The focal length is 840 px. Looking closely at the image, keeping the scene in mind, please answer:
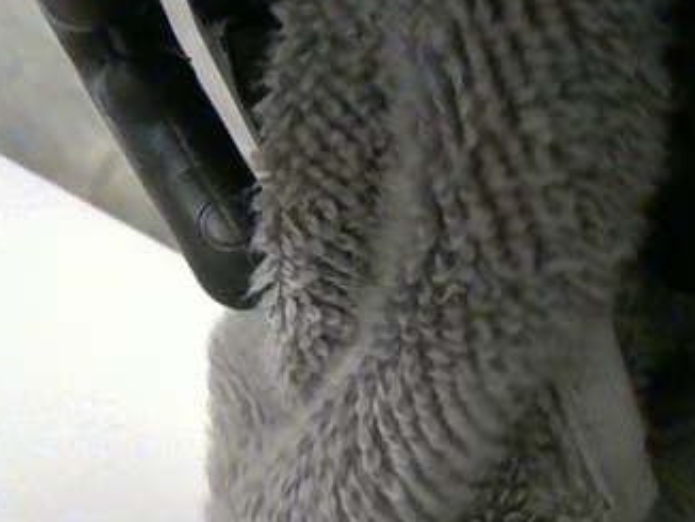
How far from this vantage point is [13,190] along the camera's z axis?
45.4 cm

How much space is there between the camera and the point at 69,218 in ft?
1.526

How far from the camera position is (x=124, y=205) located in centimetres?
51.7

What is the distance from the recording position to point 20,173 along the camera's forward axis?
0.477 metres
